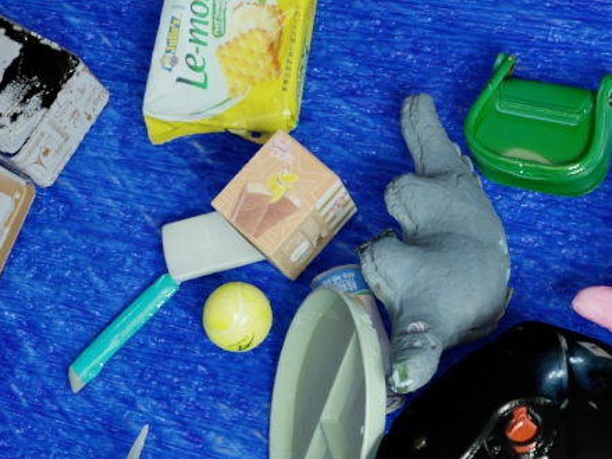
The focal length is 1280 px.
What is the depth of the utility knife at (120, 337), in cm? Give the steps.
Opposite edges: (171, 277), (69, 384)
True size across the view: about 14.6 cm
Size in the image = sqrt((171 - 69)^2 + (384 - 277)^2) = 148 px
Distance = focal length * true size / size in the image = 1280 * 14.6 / 148 = 126.3 cm
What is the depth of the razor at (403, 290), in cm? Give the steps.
Opposite edges: (410, 222), (410, 379)
True size across the view: about 14.6 cm
Size in the image = 379 - 222 = 157 px
Distance = focal length * true size / size in the image = 1280 * 14.6 / 157 = 119.0 cm
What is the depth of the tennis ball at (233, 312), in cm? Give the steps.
Opposite edges: (237, 281), (237, 352)
True size across the view: about 6.7 cm
Size in the image = 352 - 281 = 71 px
Distance = focal length * true size / size in the image = 1280 * 6.7 / 71 = 120.8 cm
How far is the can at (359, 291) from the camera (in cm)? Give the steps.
Opposite edges: (329, 268), (408, 398)
True size across the view: about 13.9 cm
Size in the image = sqrt((408 - 329)^2 + (398 - 268)^2) = 152 px
Distance = focal length * true size / size in the image = 1280 * 13.9 / 152 = 117.1 cm
